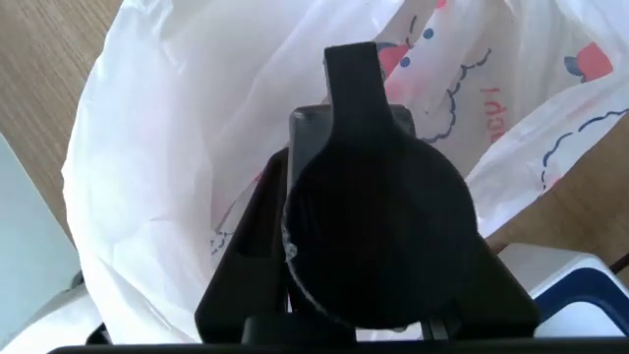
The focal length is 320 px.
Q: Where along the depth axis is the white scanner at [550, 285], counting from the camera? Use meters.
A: Roughly 0.150m
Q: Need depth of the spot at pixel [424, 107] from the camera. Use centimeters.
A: Roughly 22.8cm
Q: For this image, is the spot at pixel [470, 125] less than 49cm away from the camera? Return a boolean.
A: True
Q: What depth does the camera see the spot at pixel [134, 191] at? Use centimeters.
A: Roughly 15.9cm
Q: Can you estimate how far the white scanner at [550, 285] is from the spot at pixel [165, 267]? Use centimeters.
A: Roughly 18.2cm
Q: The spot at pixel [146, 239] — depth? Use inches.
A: Roughly 6.0in
